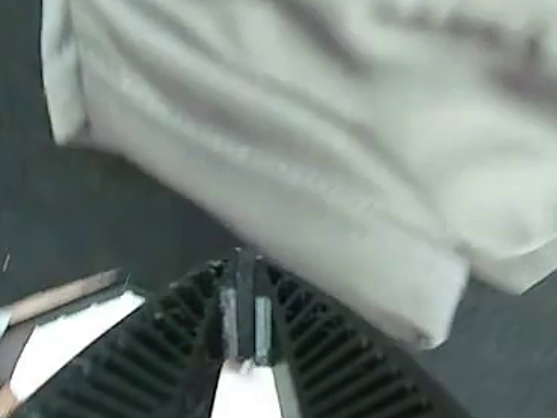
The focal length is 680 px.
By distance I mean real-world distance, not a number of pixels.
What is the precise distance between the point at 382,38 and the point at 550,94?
0.041 meters

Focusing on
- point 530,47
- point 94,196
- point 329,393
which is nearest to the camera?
point 329,393

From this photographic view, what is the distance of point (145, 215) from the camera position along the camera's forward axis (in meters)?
0.205

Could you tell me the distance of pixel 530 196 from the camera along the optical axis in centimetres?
16.6

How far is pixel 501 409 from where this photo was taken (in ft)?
0.814

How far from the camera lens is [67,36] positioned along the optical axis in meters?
0.165

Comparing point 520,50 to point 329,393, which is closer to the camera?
point 329,393

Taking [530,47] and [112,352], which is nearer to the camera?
[112,352]

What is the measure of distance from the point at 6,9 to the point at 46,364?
14.6cm

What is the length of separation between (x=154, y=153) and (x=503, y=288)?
4.32 inches

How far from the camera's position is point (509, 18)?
0.146m

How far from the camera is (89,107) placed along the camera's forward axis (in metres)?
0.175

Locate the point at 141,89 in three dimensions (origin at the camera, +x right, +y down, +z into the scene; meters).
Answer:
(-0.033, -0.029, 0.162)

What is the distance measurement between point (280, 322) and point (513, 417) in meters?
0.167

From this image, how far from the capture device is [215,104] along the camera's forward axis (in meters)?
0.159

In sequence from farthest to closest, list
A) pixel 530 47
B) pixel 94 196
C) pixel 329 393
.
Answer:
pixel 94 196 → pixel 530 47 → pixel 329 393

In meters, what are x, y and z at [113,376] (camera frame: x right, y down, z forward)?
(-0.023, 0.024, 0.098)

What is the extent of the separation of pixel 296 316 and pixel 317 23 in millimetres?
65

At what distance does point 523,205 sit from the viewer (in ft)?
0.550

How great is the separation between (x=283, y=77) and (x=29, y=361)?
6.59 inches

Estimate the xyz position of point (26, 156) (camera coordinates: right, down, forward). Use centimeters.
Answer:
(-7.2, -1.5, 19.4)

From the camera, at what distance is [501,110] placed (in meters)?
0.158

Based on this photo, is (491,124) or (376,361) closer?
(376,361)
